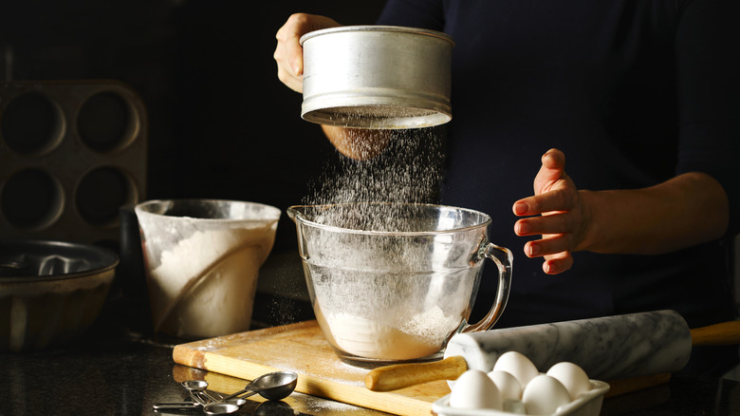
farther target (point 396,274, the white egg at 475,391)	point 396,274
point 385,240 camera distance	105.4 centimetres
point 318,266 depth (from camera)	111.5 centimetres
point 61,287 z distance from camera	116.2 centimetres
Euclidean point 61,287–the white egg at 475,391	54.2 centimetres
